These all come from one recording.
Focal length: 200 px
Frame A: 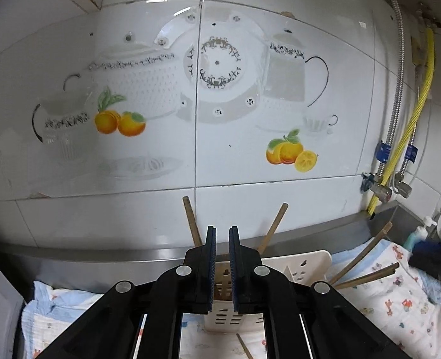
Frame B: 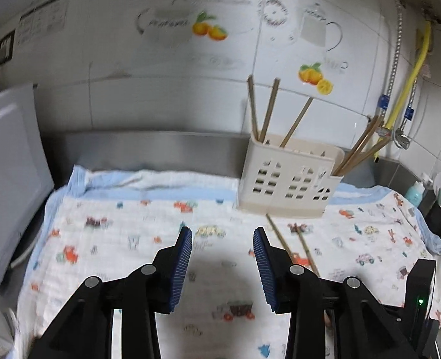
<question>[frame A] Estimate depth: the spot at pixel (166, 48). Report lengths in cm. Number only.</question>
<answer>17.9</answer>
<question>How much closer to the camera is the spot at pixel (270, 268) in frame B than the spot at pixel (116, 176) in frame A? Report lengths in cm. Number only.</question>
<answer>15.1</answer>
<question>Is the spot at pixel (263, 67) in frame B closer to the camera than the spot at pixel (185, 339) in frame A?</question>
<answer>no</answer>
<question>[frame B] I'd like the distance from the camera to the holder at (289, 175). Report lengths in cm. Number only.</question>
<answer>31.8</answer>
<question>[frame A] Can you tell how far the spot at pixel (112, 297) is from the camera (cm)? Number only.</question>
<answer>5.9</answer>
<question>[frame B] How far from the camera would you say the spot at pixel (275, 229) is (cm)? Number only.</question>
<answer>34.2</answer>
